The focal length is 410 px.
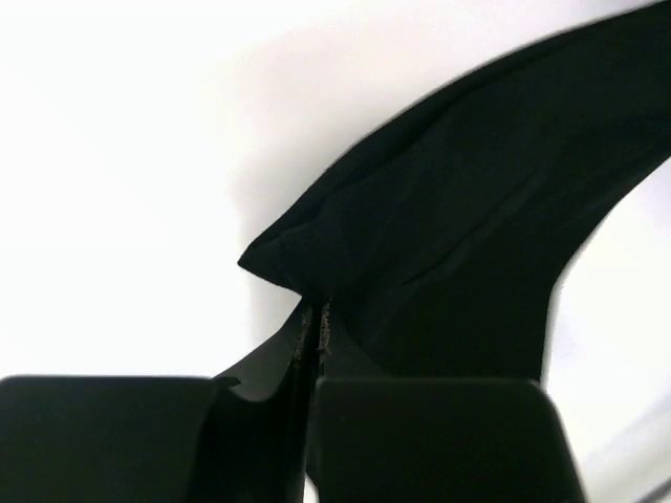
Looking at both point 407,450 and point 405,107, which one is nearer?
point 407,450

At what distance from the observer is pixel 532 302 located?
312mm

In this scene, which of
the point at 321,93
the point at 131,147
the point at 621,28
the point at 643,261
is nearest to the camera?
the point at 621,28

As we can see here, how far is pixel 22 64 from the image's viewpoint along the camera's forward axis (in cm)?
31.5

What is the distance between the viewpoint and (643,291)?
16.95 inches

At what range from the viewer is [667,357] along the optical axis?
440 millimetres

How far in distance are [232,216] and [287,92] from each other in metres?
0.116

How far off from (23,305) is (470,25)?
0.454 metres

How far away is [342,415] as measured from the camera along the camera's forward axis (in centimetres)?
3.2

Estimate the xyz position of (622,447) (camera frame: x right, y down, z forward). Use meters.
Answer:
(0.306, 0.206, 0.435)

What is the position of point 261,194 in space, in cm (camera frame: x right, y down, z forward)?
(-6.3, -5.2, 35.2)

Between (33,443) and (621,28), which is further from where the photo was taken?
(621,28)

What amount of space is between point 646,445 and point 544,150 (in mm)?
389

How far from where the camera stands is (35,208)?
321 mm

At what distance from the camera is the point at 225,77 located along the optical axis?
1.123ft

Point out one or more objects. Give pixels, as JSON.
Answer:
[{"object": "black fabric", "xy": [461, 211]}]

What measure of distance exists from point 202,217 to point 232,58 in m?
0.136

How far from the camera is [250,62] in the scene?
1.133ft
